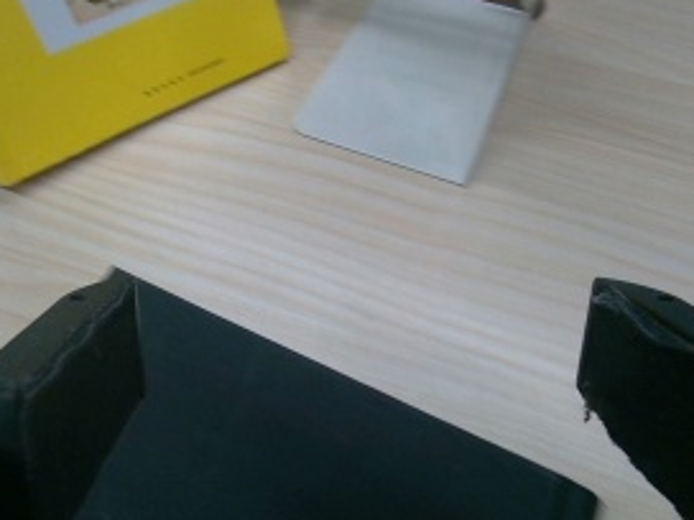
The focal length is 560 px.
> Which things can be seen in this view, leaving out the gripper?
A yellow book-like item, a flat silvery-grey plate and a large dark flat item can be seen on a light wood-grain surface.
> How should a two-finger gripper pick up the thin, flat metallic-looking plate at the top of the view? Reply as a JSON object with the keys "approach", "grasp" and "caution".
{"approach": "come in low, in line with an exposed edge of the plate", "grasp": "pinch the plate across its thin edge, with one finger above and one below if the edge can be lifted", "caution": "check whether it is attached to something beyond the top of the view before lifting"}
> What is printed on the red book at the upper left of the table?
The book-like item at the upper left is yellow, not red, and it has a line of small dark print near its edge that is too blurry to read.
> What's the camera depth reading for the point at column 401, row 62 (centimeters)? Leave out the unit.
28.2
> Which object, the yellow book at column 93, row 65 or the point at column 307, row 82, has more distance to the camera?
point at column 307, row 82
